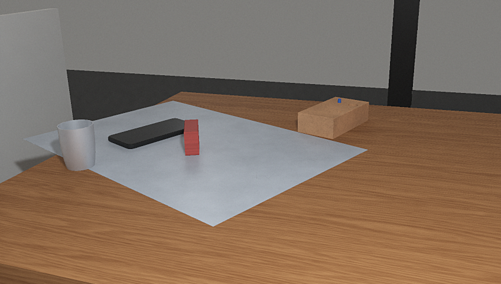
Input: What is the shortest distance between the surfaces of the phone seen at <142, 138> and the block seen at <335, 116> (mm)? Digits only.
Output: 175
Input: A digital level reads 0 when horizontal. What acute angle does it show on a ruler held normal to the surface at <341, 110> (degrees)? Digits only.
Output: 89
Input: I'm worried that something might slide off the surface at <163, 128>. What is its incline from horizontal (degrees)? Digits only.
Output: 0
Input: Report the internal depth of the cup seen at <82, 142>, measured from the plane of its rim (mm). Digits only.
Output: 57
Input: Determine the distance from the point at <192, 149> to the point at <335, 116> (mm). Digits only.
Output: 242
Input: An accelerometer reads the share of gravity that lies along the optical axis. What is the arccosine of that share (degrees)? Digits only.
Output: 71
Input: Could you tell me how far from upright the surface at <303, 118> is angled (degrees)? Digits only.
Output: 0
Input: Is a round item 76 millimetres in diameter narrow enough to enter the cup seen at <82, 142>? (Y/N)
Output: N
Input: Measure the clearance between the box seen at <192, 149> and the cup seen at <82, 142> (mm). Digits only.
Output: 128
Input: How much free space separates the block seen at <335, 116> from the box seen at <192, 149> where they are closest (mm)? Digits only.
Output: 170
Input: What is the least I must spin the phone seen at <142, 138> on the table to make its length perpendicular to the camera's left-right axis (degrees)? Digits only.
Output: 45
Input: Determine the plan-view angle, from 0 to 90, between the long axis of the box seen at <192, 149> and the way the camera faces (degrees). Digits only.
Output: 5
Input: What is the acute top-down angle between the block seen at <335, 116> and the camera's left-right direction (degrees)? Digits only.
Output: 52
